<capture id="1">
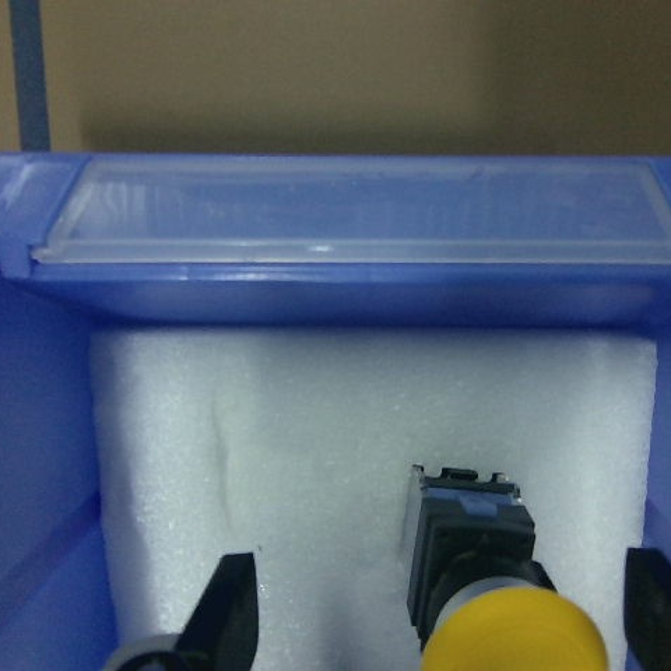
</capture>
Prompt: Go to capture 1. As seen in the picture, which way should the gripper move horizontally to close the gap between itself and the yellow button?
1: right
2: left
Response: 1

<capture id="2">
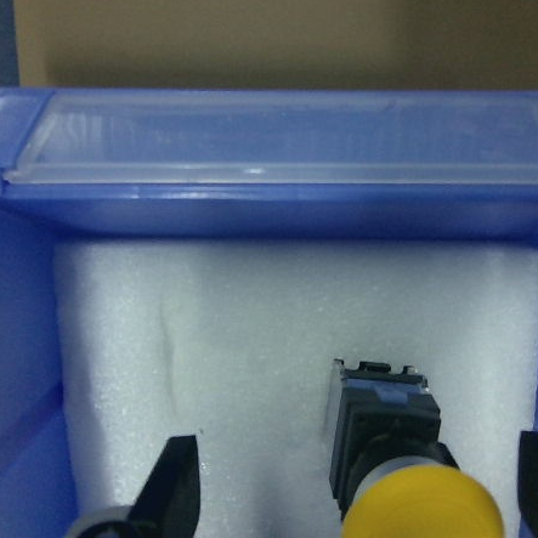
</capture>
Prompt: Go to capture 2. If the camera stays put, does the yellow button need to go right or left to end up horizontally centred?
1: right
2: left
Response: 2

